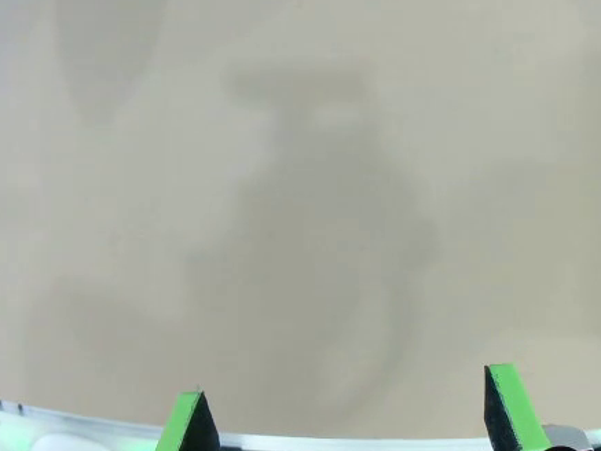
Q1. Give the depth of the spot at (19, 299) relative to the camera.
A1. Approximately 12.7 in

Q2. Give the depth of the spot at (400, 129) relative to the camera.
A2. Approximately 12.1 in

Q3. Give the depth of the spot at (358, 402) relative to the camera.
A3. Approximately 13.7 in

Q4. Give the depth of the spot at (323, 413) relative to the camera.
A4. Approximately 13.7 in

